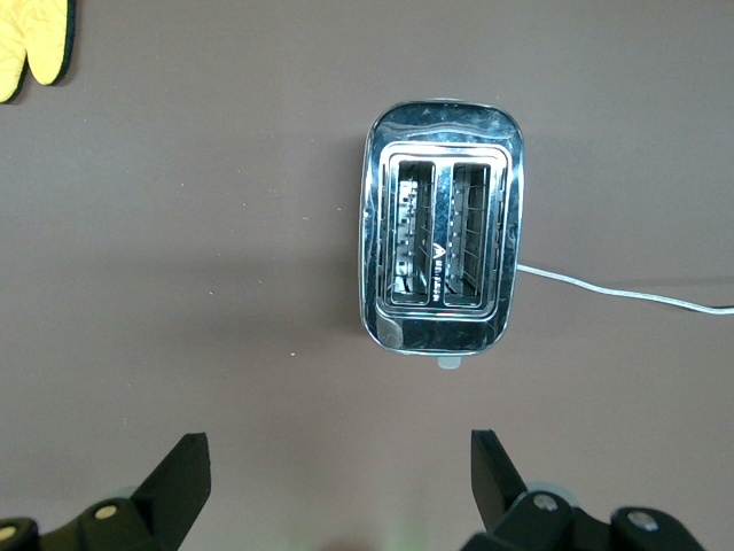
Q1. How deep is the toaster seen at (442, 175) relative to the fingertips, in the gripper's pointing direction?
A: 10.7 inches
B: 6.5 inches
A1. A: 10.7 inches

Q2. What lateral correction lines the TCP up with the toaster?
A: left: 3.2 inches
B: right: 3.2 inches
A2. B: right: 3.2 inches

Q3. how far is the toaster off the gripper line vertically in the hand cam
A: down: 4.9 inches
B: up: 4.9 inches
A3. B: up: 4.9 inches

